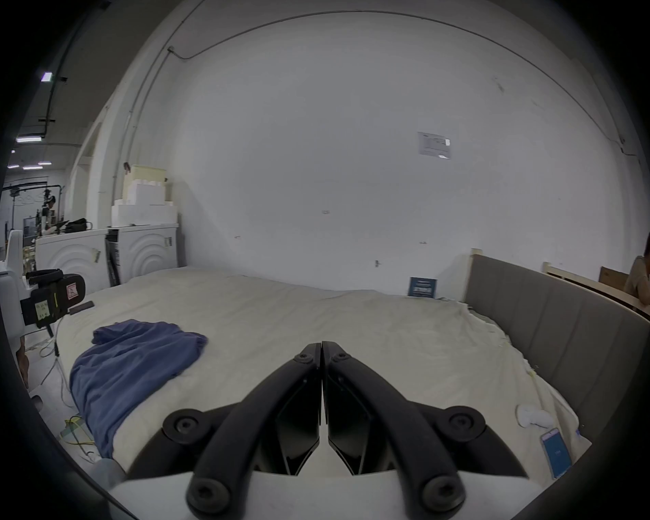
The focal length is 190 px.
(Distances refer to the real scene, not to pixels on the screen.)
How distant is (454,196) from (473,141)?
18.02 inches

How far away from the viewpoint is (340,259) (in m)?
1.19

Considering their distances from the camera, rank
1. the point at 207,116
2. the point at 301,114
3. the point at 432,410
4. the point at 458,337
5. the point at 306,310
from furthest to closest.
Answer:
the point at 207,116 → the point at 301,114 → the point at 306,310 → the point at 458,337 → the point at 432,410

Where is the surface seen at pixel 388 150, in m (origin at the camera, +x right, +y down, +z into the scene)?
(0.389, -0.669, 1.030)

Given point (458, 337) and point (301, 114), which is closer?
point (458, 337)

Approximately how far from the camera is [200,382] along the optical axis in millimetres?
342

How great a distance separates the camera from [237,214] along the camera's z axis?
1290 millimetres

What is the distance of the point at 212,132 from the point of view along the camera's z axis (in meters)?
1.23

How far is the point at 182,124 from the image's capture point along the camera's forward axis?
1.28 meters

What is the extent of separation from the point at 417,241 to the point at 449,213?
278mm

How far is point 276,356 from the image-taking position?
0.50 meters

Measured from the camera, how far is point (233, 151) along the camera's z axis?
122.5 cm

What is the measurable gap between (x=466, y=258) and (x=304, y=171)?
3.850 ft

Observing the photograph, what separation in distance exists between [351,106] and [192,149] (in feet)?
4.61

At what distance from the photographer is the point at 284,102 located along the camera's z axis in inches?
42.92

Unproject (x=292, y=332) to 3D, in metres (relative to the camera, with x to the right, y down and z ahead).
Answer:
(-0.112, 0.251, 0.639)

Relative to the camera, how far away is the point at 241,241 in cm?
131.3

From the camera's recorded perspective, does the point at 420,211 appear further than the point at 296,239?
No

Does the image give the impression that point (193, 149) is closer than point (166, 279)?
No

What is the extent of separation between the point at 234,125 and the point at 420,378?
1.86m

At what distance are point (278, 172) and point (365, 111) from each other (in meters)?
0.71

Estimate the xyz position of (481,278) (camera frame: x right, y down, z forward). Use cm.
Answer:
(81.9, 9.7, 80.0)

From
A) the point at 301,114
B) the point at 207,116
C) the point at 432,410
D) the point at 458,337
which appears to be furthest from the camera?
the point at 207,116
